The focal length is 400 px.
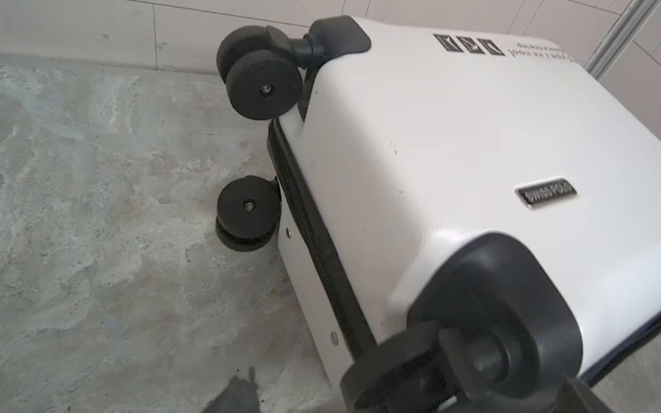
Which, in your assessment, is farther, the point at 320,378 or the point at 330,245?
the point at 320,378

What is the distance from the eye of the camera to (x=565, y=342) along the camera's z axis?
176mm

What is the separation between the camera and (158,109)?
510 mm

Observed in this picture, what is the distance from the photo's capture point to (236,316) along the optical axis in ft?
1.261

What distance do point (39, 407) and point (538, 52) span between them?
48.2 centimetres

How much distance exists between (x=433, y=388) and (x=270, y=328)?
22.1 cm

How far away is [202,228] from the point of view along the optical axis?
42.9cm

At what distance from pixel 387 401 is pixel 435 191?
99mm

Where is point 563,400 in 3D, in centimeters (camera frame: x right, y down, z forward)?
(5.2, 4.0, 8.5)

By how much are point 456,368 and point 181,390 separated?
0.244 metres

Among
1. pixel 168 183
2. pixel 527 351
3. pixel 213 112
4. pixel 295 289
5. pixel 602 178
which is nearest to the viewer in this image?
pixel 527 351

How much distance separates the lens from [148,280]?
0.390 metres

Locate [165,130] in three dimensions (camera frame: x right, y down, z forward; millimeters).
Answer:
(-180, -83, 493)

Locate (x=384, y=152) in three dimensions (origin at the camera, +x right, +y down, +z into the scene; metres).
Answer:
(0.032, -0.029, 0.231)

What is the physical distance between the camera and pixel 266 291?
1.322ft

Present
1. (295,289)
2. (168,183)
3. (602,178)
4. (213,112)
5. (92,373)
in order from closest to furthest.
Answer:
(602,178) → (92,373) → (295,289) → (168,183) → (213,112)

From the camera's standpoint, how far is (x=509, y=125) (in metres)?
0.271

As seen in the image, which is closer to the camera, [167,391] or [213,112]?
[167,391]

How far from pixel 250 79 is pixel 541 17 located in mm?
599

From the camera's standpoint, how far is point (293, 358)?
372mm

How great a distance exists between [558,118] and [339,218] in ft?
0.632

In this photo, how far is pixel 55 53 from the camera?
0.543 metres

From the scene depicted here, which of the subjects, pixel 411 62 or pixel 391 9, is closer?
pixel 411 62
